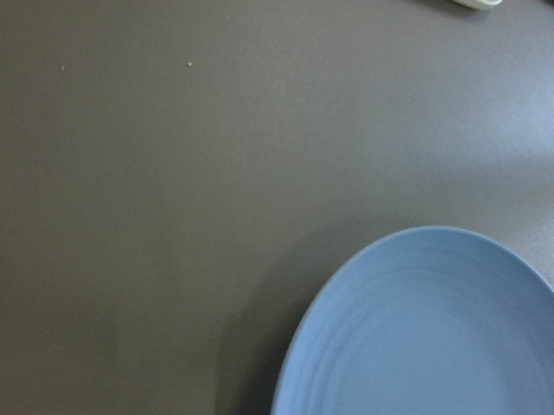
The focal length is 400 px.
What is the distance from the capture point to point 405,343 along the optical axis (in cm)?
23.5

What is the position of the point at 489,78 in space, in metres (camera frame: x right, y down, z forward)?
(0.180, -0.112, 0.342)

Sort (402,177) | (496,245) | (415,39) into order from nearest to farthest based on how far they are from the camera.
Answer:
(496,245) → (402,177) → (415,39)

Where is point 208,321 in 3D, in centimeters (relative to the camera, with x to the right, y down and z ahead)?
(-3.5, 5.6, 20.1)

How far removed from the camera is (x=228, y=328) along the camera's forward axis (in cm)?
20.4

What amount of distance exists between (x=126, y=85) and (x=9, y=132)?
6.2cm

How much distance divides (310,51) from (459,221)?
157 mm

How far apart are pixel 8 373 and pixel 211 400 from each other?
8.7 cm

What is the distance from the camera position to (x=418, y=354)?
23.7 centimetres

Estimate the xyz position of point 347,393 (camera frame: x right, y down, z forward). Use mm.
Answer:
(37, 97, 212)

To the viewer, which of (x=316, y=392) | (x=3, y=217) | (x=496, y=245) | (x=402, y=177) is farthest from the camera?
(x=402, y=177)

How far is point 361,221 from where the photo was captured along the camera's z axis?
0.25 m

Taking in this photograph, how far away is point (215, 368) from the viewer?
0.20 m

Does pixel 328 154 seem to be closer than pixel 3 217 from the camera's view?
No

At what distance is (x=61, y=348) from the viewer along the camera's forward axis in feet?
0.57

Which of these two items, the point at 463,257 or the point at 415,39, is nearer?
the point at 463,257

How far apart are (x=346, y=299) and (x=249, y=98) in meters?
0.13

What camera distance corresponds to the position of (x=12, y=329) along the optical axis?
0.17 meters

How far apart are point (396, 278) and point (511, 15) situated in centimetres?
30.8

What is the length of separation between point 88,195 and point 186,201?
0.154 ft

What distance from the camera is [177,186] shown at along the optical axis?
0.700 ft

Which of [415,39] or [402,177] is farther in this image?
[415,39]

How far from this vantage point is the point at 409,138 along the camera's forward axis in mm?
287
